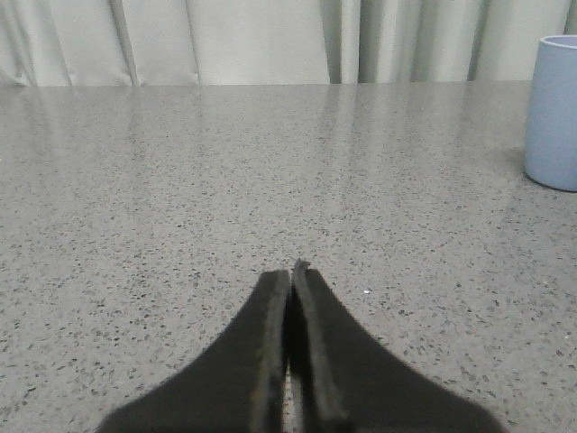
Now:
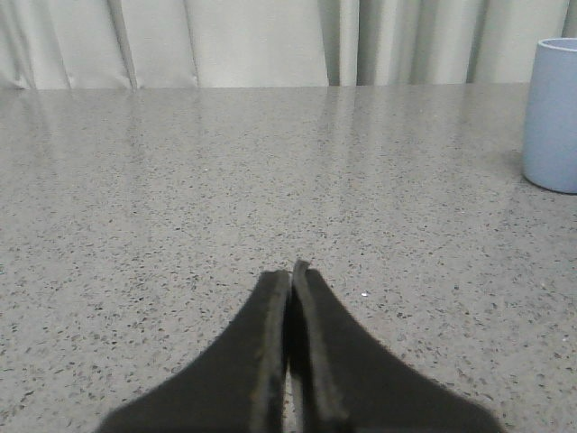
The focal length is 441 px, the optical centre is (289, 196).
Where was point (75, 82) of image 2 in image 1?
[76, 79]
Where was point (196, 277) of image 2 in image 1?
[198, 274]
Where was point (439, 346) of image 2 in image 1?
[441, 343]
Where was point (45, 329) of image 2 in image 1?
[47, 326]
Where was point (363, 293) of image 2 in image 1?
[365, 290]
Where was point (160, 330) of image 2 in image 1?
[163, 327]
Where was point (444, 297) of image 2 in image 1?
[447, 294]
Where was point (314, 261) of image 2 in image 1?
[315, 258]
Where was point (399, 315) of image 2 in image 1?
[401, 312]
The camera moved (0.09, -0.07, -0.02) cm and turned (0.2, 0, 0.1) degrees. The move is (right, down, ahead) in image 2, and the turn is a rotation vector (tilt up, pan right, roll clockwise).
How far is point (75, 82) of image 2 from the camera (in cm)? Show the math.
Same point in image 1: (76, 79)
Lens distortion: small
With the camera's turn undone = (76, 79) rotated by (-0.2, 0, -0.1) degrees = (76, 81)
Disparity in x = 76 - 75 = 1 px, too small to triangulate
Estimated depth ≈ 63.8 cm
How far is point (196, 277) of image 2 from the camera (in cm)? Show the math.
Same point in image 1: (198, 274)
Lens distortion: small
With the camera's turn undone = (198, 274) rotated by (-0.2, 0, -0.1) degrees = (198, 276)
Disparity in x = 198 - 196 = 2 px, too small to triangulate
Estimated depth ≈ 24.6 cm
